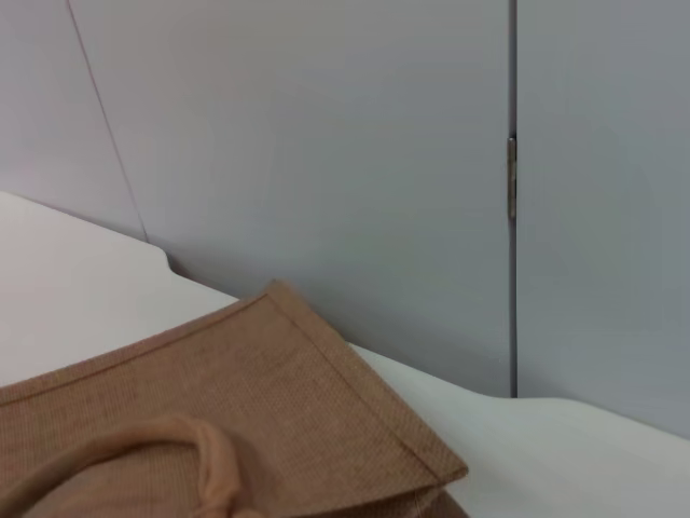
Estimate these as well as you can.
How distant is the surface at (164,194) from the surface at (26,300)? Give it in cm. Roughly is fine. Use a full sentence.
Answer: The surface at (26,300) and the surface at (164,194) are 16 centimetres apart.
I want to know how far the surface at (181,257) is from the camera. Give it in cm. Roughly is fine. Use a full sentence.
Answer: The surface at (181,257) sits 64 centimetres from the camera.
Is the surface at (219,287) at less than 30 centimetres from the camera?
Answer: Nope.
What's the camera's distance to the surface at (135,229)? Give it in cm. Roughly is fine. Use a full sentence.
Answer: From the lens, the surface at (135,229) is about 66 centimetres away.
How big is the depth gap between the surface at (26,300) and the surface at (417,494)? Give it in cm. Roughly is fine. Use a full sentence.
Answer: How much farther the surface at (26,300) is than the surface at (417,494) from the camera: 24 centimetres.
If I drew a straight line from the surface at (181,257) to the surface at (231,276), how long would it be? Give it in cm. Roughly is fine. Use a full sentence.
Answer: In the real scene, the surface at (181,257) and the surface at (231,276) are separated by 7 centimetres, point to point.
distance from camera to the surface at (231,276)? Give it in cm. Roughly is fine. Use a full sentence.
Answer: Relative to the camera, the surface at (231,276) sits at a depth of 60 centimetres.
